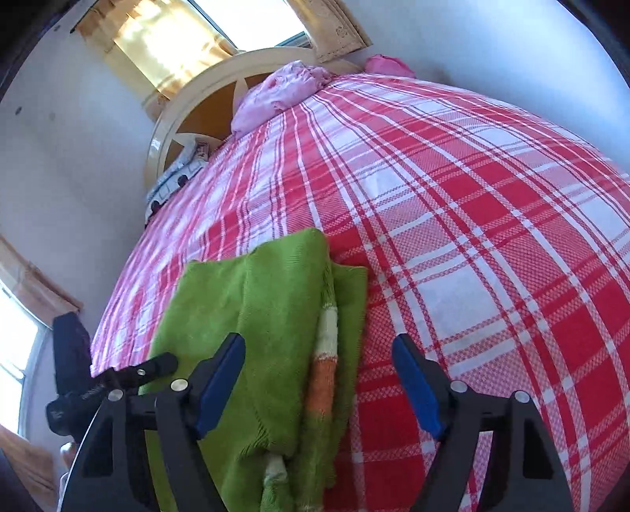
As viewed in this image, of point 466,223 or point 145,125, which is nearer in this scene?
point 466,223

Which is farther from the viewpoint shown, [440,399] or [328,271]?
[328,271]

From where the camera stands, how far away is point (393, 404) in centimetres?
11.7

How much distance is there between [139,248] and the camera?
3.102ft

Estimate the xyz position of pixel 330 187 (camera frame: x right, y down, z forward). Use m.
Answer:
(0.016, -0.106, 0.292)

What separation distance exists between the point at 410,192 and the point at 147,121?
1.89m

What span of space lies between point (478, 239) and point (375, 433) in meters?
0.15

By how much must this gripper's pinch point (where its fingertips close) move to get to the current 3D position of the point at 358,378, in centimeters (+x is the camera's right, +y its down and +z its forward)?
(2.4, 2.9, 0.8)

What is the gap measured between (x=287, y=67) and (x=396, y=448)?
1404mm

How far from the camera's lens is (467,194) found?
6.88 inches

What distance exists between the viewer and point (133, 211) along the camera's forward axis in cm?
159.8

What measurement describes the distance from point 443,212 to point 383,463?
0.609 ft

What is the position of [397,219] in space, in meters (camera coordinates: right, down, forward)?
(0.070, -0.047, 0.202)

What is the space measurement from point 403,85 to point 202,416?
2.354ft

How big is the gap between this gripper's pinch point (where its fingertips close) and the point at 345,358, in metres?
0.03

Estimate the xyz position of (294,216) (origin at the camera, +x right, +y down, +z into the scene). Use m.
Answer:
(-0.028, -0.067, 0.290)

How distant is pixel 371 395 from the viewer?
12.7 cm

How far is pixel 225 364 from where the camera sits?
0.09 metres

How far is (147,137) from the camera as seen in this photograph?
1.24m

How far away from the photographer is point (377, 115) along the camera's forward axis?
36.7cm

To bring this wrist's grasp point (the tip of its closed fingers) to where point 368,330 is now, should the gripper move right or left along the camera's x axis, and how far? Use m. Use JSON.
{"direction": "right", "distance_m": 0.033}

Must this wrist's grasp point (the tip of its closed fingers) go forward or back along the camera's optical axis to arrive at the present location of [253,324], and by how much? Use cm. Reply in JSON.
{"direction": "forward", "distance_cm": 3.0}

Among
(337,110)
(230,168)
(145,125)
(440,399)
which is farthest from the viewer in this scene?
(145,125)

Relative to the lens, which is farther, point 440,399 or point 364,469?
point 364,469

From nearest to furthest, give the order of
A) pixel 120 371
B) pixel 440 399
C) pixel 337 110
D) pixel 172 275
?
pixel 440 399, pixel 120 371, pixel 172 275, pixel 337 110

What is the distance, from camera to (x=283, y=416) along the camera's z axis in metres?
0.11

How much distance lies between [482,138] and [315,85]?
0.98 meters
